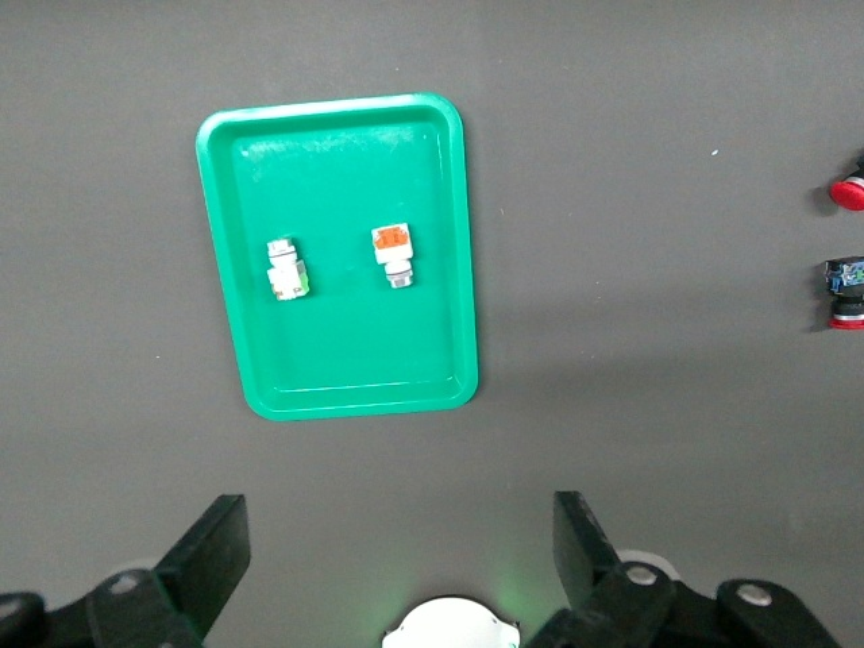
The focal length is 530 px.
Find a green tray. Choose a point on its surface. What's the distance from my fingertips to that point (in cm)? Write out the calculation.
Where the fingertips would meet: at (403, 527), depth ~ 16.4 cm
Green tray: at (316, 174), depth ~ 54.5 cm
Ahead = object depth - fingertip depth = 54.5 - 16.4 = 38.1 cm
Right of the fingertips ~ -11.4 cm
Down from the fingertips ~ -22.4 cm
Total distance = sqrt(ahead**2 + right**2 + down**2) = sqrt(38.1**2 + (-11.4)**2 + (-22.4)**2) = 45.6 cm
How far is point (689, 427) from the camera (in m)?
0.628
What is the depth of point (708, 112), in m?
0.527
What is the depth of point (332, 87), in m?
0.521
